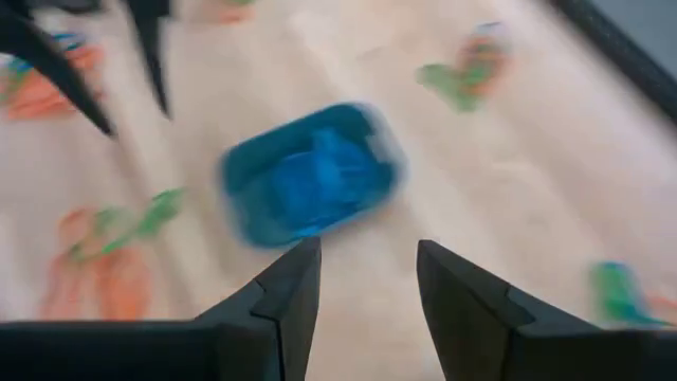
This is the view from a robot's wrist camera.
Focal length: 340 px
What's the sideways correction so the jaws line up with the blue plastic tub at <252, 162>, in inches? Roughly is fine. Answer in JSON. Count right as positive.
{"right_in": -4}
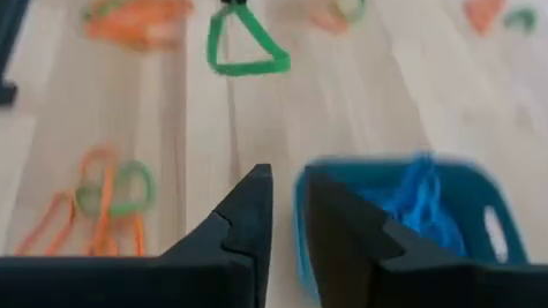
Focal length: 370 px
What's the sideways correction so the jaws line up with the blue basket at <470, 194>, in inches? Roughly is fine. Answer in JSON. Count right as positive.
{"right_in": 6}
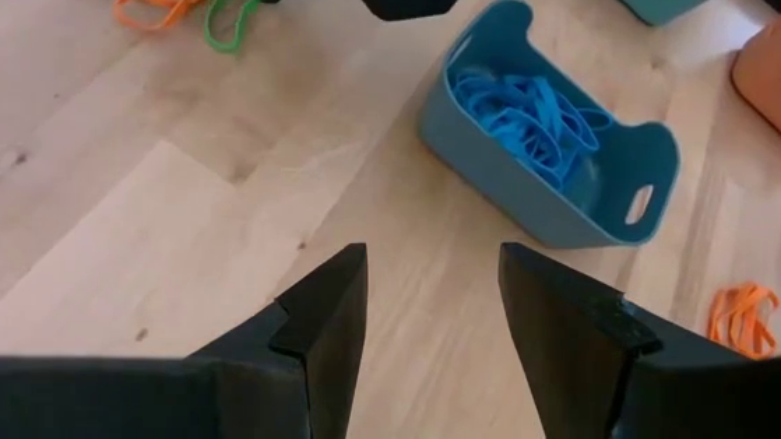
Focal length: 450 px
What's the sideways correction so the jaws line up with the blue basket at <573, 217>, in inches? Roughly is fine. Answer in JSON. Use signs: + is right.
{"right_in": 3}
